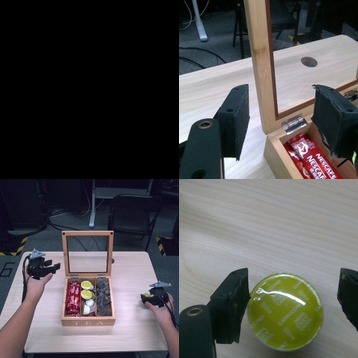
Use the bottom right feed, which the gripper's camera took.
Would you say pixel 294,250 is behind the yellow-green coffee capsule seen at 285,311, depth-wise, from the camera's view? Reply YES or NO. -> YES
Give me the range from the camera to pixel 194,215. -> 0.193 m
Pixel 294,250 and the yellow-green coffee capsule seen at 285,311: distance? -> 0.098 m
I want to know how far pixel 261,309 is from the camera. -> 0.090 m
Relative to the camera, is pixel 276,284 farther off than pixel 247,188? Reply YES or NO. -> NO
